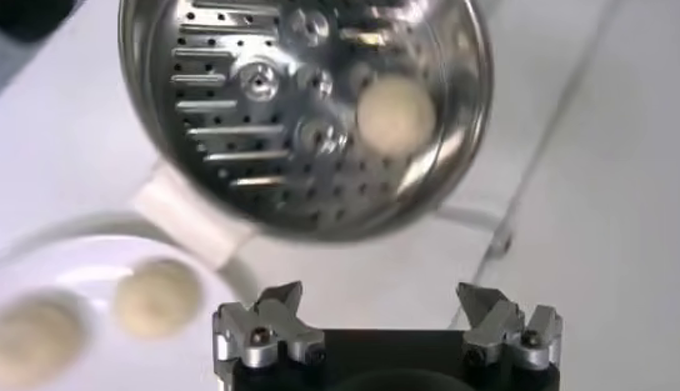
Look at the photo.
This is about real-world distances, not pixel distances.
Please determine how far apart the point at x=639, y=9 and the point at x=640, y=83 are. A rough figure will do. approx. 122 millimeters
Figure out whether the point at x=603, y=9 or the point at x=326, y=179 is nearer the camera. the point at x=326, y=179
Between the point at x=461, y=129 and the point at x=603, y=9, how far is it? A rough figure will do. approx. 552 millimeters
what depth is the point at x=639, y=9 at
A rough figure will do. approx. 655 millimeters
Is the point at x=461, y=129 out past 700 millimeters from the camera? no
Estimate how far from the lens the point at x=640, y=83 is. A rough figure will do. approx. 664 millimeters
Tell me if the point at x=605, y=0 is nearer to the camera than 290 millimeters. no
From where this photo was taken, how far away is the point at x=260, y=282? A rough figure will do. approx. 502 millimeters
